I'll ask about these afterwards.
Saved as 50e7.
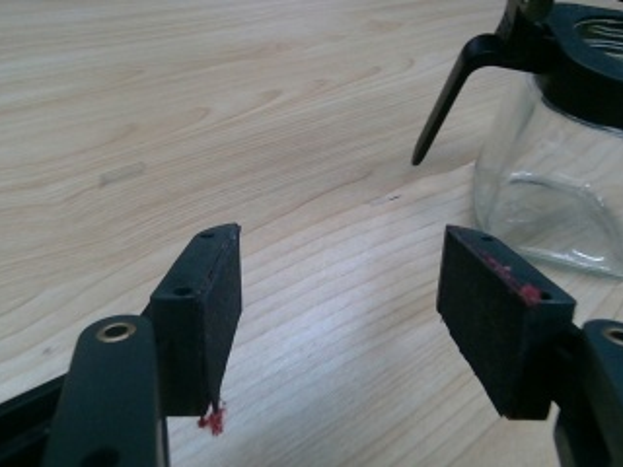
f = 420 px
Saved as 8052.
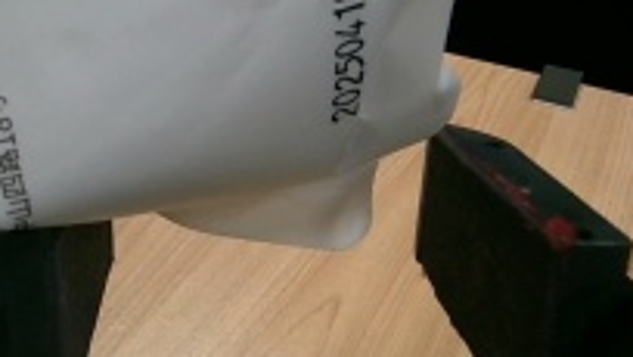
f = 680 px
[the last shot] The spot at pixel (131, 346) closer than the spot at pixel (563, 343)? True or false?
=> False
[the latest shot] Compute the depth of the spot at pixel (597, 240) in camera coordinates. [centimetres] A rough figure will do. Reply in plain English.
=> I'd say 8 cm.
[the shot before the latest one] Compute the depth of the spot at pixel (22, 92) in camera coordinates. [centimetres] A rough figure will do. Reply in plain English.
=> It's roughly 24 cm from the lens.
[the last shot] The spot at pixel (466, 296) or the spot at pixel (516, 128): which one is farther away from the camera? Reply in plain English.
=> That's the spot at pixel (516, 128).
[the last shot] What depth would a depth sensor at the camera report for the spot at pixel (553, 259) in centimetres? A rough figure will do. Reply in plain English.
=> Its depth is about 8 cm.
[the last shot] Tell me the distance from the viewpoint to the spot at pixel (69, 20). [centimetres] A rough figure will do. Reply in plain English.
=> 7 cm from the camera.
